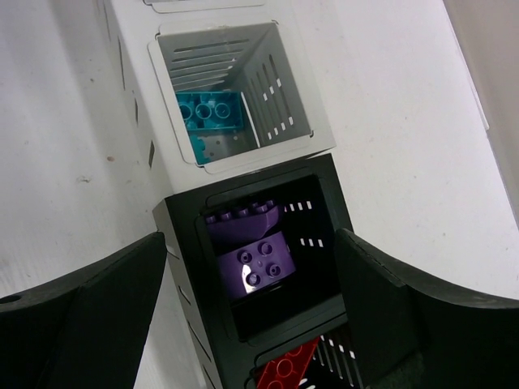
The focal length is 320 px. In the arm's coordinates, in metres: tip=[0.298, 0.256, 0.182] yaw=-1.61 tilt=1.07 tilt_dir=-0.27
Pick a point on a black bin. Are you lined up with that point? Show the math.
Black bin: at (333, 211)
Where the gripper would land, going straight down: (189, 242)
Error right in the image: about 0.065 m
Error up in the image: about 0.017 m
Image right, in the arm's axes = (cos(yaw), sin(yaw)) = (cos(-1.61), sin(-1.61)) = (-0.039, -0.999)
Image up, in the arm's axes = (-sin(yaw), cos(yaw)) = (0.999, -0.039)
Move = error right * image right + error up * image up = 0.065 * (-0.039, -0.999) + 0.017 * (0.999, -0.039) = (0.014, -0.066) m
Goal = tip + move = (0.298, 0.256) + (0.014, -0.066) = (0.312, 0.190) m
Length of the move = sqrt(0.014^2 + (-0.066)^2) = 0.067 m
Lined up (within 0.02 m)? 0.067 >= 0.02, so no
